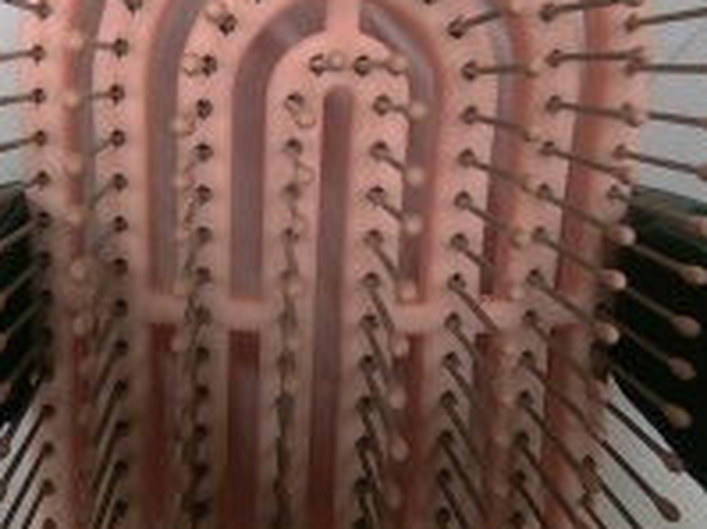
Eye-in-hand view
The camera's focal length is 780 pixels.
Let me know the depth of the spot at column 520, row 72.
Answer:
Somewhere near 7.7 centimetres.
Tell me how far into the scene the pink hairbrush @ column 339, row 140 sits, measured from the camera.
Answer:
Somewhere near 7.7 centimetres.
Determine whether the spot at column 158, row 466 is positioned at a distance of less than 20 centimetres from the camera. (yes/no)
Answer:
Yes
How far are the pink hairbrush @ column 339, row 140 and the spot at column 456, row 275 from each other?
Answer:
About 1.9 centimetres, straight-line.
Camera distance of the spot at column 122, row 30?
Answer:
Estimated at 7.0 centimetres.
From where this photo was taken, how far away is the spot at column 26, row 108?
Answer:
Around 7.1 centimetres.
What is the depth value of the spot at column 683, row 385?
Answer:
The camera is 8.2 centimetres from the spot at column 683, row 385.
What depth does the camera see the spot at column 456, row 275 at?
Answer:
It's about 8.3 centimetres away.
